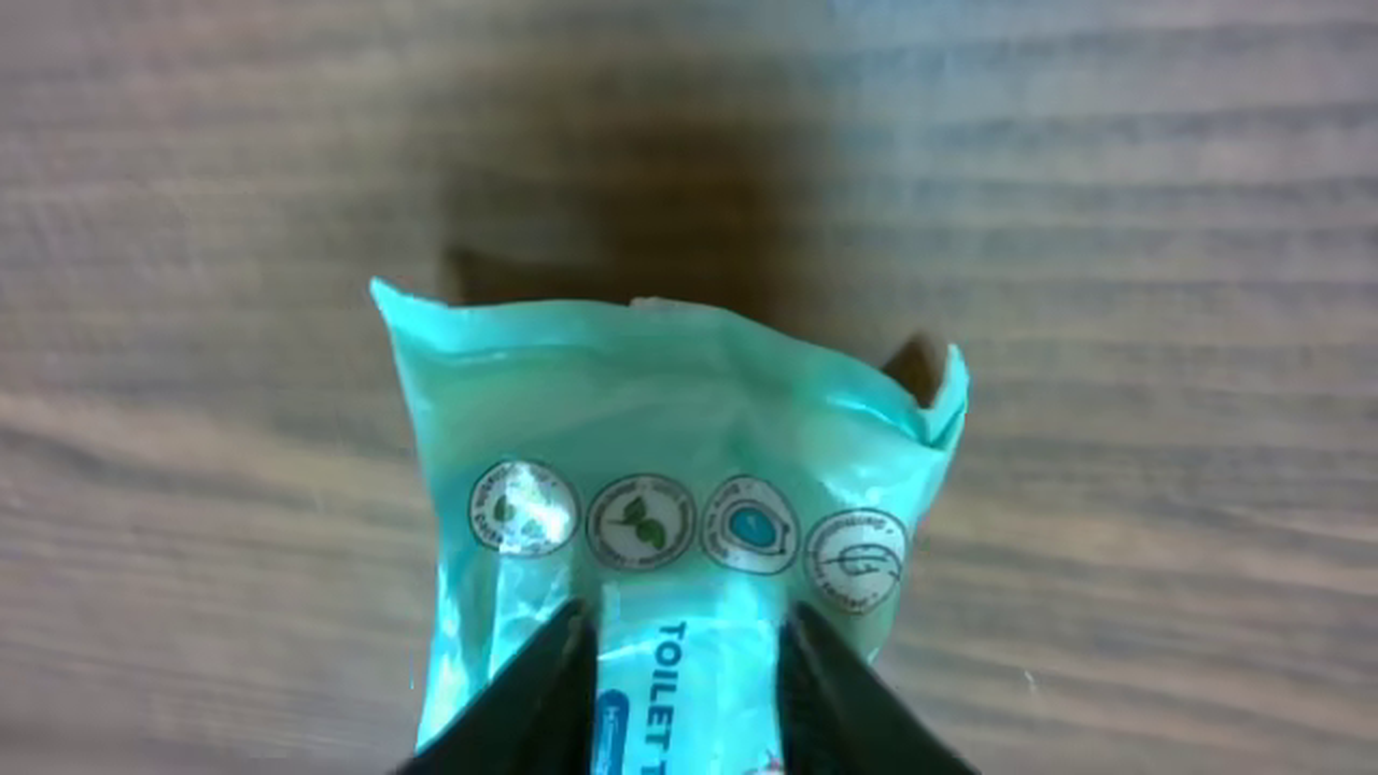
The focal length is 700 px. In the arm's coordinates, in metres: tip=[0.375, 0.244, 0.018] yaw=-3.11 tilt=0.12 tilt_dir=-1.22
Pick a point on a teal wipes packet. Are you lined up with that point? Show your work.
Teal wipes packet: pixel (670, 451)
Spot straight below the gripper: (680, 640)
Offset right in the image ~ -0.001 m
Offset up in the image ~ 0.027 m
Image right, in the arm's axes = (cos(yaw), sin(yaw)) = (cos(-3.11), sin(-3.11)) = (-1.000, -0.032)
Image up, in the arm's axes = (-sin(yaw), cos(yaw)) = (0.032, -1.000)
Move = offset right * image right + offset up * image up = -0.001 * (-1.000, -0.032) + 0.027 * (0.032, -1.000) = (0.002, -0.027) m
Target = tip + move = (0.375, 0.244) + (0.002, -0.027) = (0.377, 0.217) m
Distance to move = sqrt(0.002**2 + (-0.027)**2) = 0.027 m
Lined up (within 0.02 m)? 0.027 >= 0.02, so no
